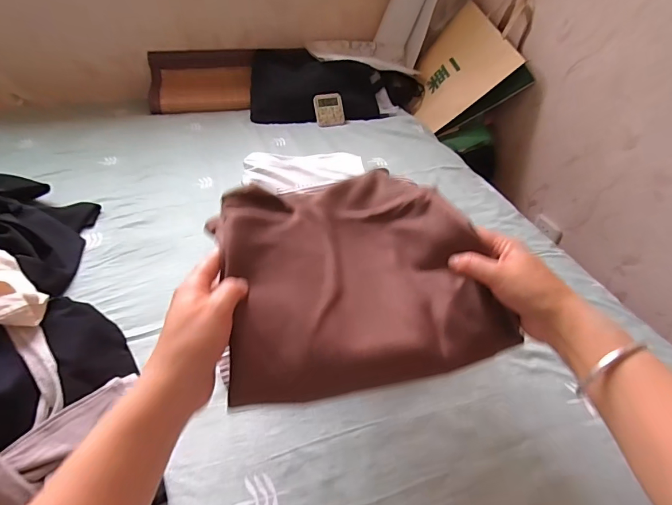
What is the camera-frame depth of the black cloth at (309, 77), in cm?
119.4
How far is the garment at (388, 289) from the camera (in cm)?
40.4
